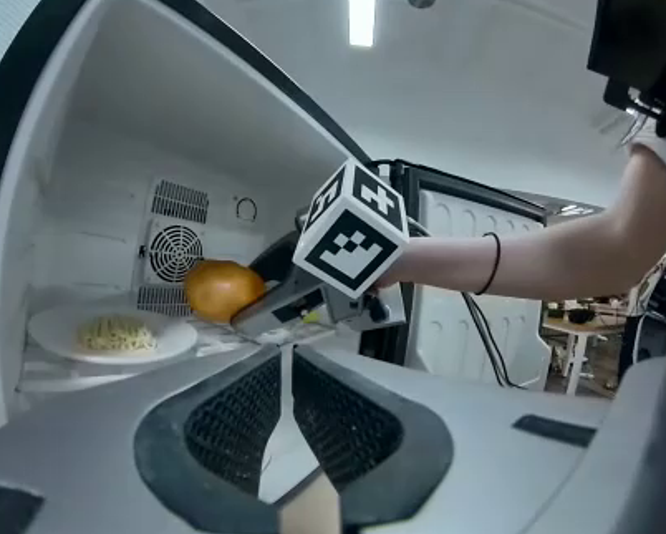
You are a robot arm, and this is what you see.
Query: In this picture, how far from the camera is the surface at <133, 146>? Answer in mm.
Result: The surface at <133, 146> sits about 221mm away.
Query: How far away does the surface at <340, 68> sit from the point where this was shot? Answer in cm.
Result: I'd say 258.4cm.
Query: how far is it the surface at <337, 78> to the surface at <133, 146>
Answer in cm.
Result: It comes to 336.1cm.
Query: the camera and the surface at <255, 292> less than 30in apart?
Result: yes
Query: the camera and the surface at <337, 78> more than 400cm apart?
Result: no
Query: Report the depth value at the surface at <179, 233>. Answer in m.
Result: 0.301m, roughly.
